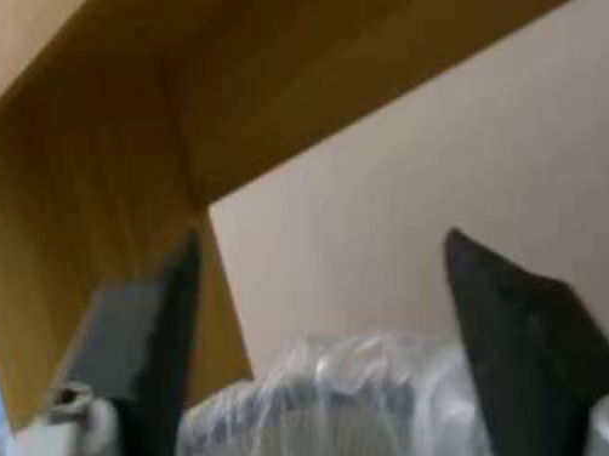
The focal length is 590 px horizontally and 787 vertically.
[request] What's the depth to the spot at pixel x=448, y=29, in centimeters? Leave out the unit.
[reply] 62.8
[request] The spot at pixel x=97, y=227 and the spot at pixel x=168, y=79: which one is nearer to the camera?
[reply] spot at pixel x=97, y=227
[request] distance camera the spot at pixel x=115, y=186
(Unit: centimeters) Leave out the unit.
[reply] 78.8
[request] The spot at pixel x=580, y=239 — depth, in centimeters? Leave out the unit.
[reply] 88.3
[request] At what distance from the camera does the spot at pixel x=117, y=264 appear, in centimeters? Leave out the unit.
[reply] 76.1
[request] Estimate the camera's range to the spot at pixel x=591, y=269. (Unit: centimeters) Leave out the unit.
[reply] 88.4
